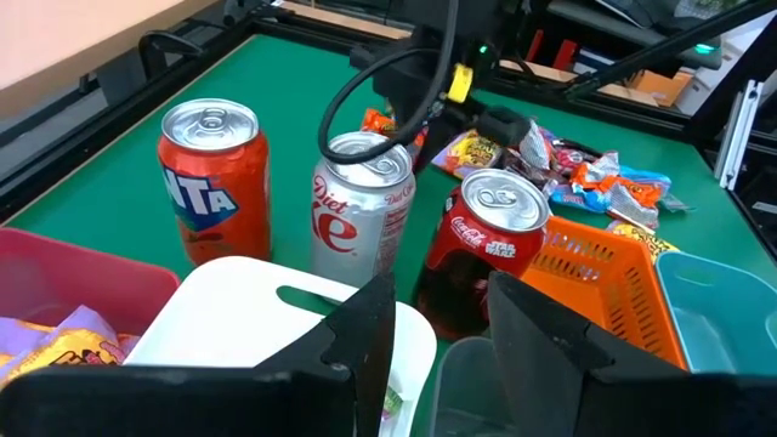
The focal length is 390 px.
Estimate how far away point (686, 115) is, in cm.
62.5
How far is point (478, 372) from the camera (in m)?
0.229
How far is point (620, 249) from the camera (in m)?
0.336
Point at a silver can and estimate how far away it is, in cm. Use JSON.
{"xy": [362, 192], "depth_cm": 22.3}
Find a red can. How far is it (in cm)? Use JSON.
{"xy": [214, 152], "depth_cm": 22.2}
